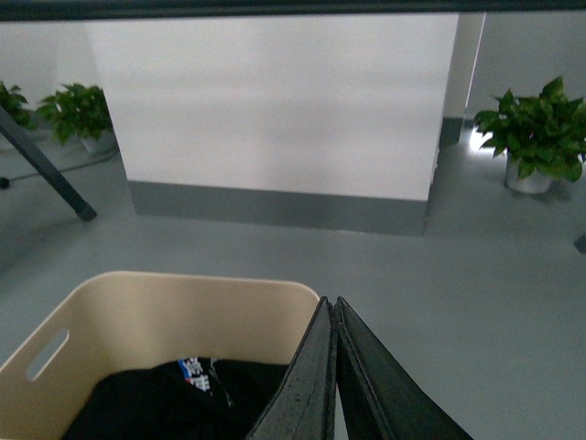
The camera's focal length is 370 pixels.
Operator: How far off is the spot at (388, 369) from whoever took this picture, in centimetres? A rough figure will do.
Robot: 7 cm from the camera.
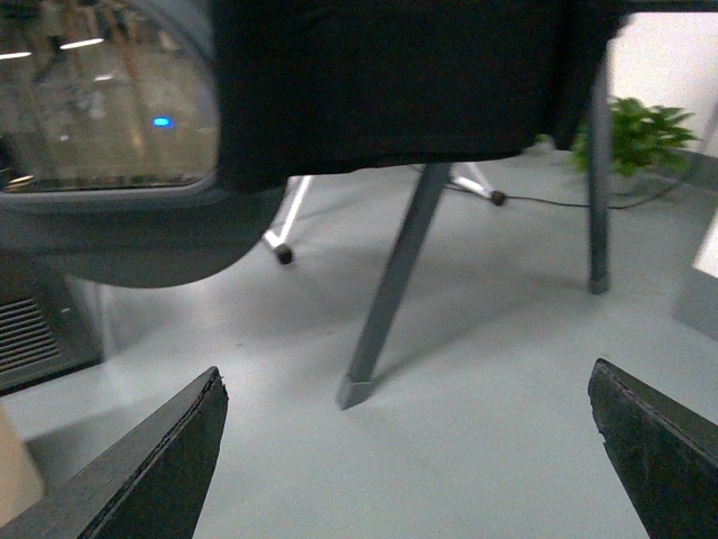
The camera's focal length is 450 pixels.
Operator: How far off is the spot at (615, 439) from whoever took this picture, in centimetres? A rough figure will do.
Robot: 9 cm from the camera.
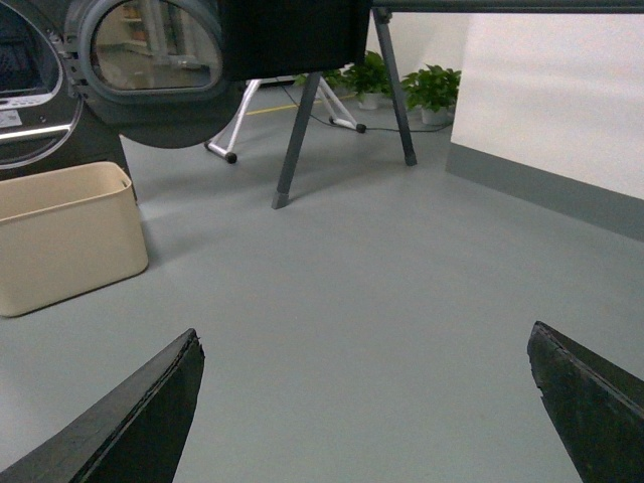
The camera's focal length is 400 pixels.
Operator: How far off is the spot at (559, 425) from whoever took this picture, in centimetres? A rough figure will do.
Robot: 9 cm from the camera.
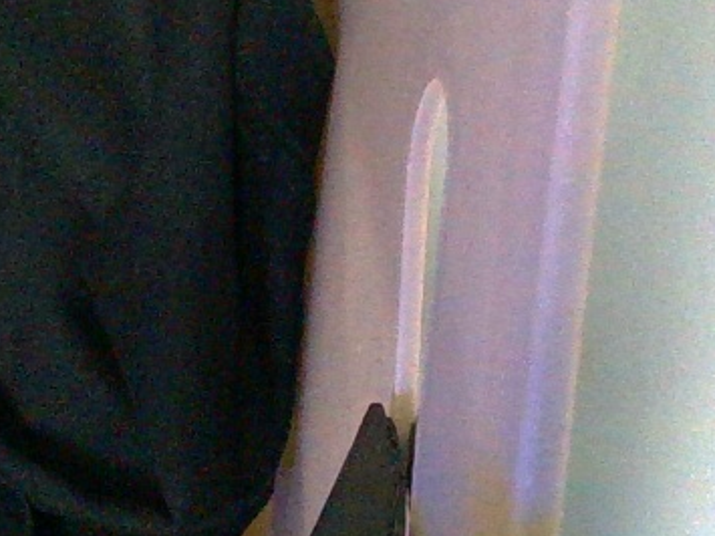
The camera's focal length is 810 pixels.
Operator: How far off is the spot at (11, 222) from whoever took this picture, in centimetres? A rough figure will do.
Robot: 19 cm from the camera.
